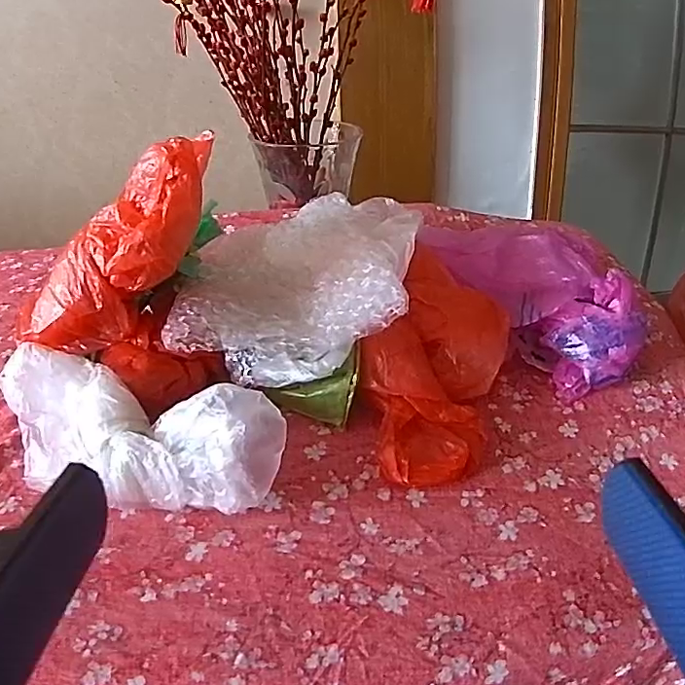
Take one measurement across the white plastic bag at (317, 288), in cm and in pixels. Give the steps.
Actual size: about 13.2 cm
Edges: (165, 346), (410, 254)
Apparent size = sqrt((410 - 165)^2 + (346 - 254)^2) = 262 px
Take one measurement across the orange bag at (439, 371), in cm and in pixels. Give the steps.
Actual size: about 7.1 cm
Edges: (360, 353), (491, 383)
Apparent size = sqrt((491 - 360)^2 + (383 - 353)^2) = 134 px
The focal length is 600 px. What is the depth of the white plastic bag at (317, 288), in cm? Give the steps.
Distance = focal length * actual size / apparent size = 600 * 13.2 / 262 = 30.2 cm
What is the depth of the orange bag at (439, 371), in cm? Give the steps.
Distance = focal length * actual size / apparent size = 600 * 7.1 / 134 = 31.8 cm
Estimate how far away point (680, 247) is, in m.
1.578
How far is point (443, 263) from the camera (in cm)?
36.7
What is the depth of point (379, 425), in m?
0.301
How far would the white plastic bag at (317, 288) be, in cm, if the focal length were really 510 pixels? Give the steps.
Distance = focal length * actual size / apparent size = 510 * 13.2 / 262 = 25.7 cm
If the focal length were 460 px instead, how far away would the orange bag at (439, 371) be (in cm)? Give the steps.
Distance = focal length * actual size / apparent size = 460 * 7.1 / 134 = 24.4 cm
